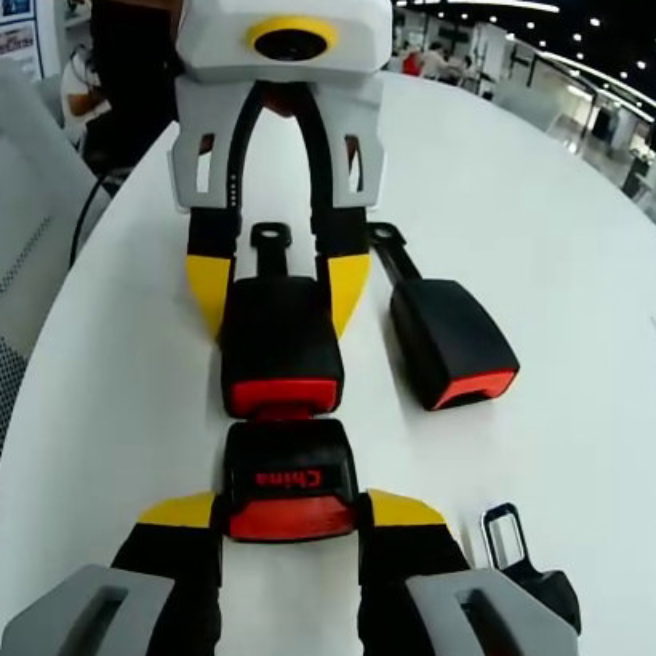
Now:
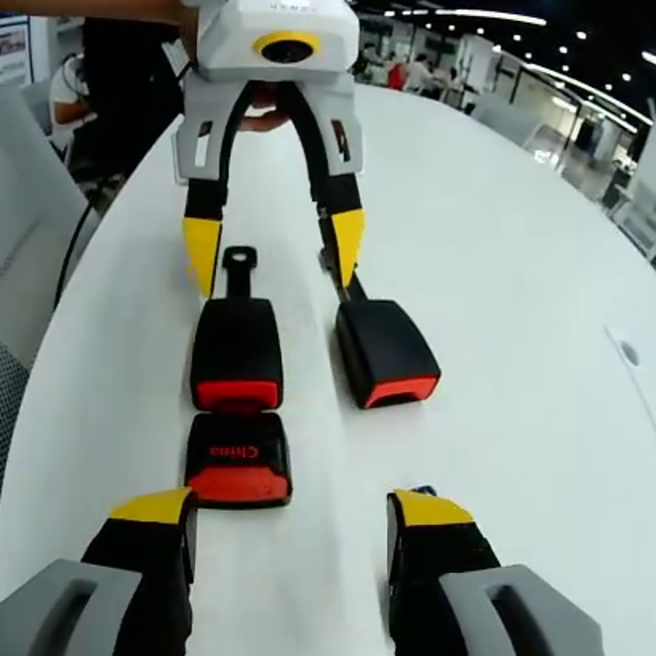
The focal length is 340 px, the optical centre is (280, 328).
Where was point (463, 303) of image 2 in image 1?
[518, 287]
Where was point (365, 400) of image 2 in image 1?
[435, 400]
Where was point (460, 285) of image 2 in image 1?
[512, 268]
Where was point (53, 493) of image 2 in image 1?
[51, 518]
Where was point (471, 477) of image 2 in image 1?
[543, 485]
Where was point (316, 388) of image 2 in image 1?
[372, 385]
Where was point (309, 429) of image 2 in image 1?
[371, 434]
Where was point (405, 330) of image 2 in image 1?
[475, 315]
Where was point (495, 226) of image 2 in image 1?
[535, 209]
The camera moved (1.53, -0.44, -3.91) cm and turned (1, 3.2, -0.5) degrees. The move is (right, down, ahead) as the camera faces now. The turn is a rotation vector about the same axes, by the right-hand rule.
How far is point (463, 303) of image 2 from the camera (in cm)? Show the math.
Match in image 1: (518, 287)
Lens distortion: too large to triangulate
Depth by eye ≈ 27.5 cm
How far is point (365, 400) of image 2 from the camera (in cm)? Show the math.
Match in image 1: (435, 400)
Lens distortion: too large to triangulate
Depth by eye ≈ 18.8 cm
